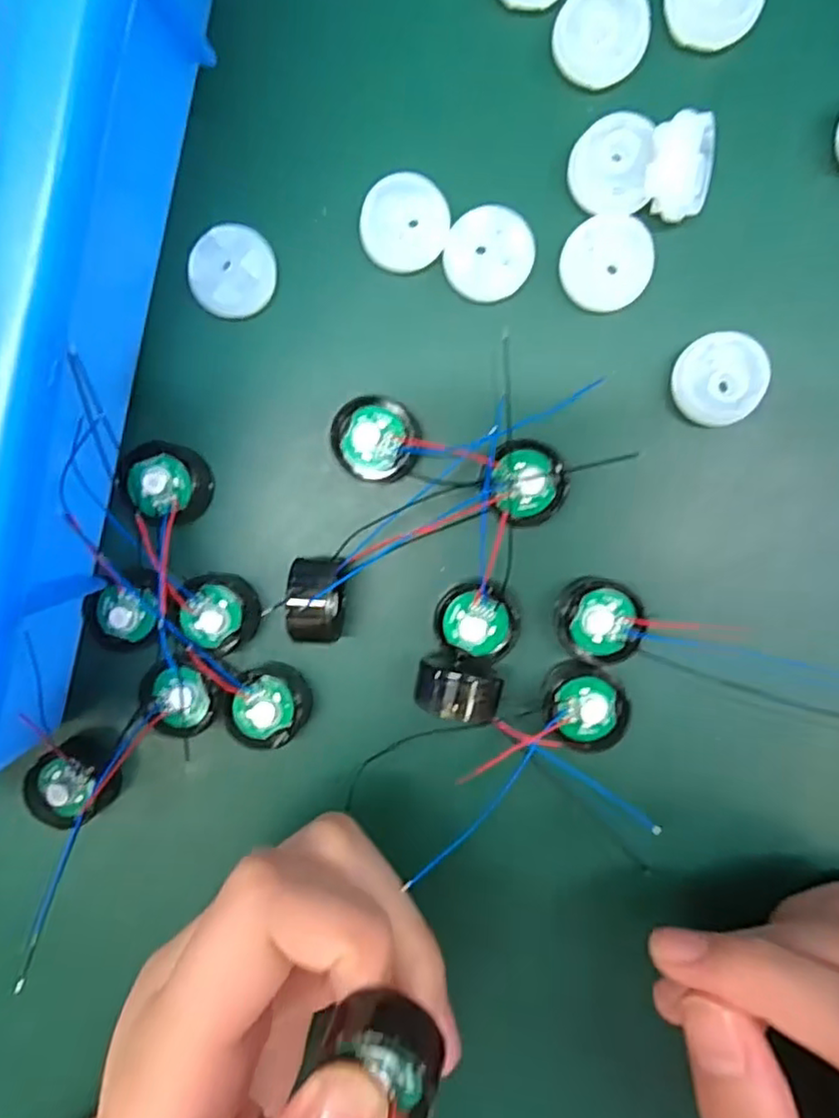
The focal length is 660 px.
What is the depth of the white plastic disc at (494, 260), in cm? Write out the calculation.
Opposite edges: (488, 204), (488, 304)
Physical size ≈ 2.4 cm
Apparent size = 304 - 204 = 100 px
Depth = focal length · physical size / apparent size = 660 · 2.4 / 100 = 15.8 cm
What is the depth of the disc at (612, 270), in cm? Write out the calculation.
Opposite edges: (606, 215), (606, 314)
Physical size ≈ 2.3 cm
Apparent size = 314 - 215 = 99 px
Depth = focal length · physical size / apparent size = 660 · 2.3 / 99 = 15.3 cm
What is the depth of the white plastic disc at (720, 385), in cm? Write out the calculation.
Opposite edges: (669, 379), (771, 379)
Physical size ≈ 2.4 cm
Apparent size = 771 - 669 = 102 px
Depth = focal length · physical size / apparent size = 660 · 2.4 / 102 = 15.5 cm
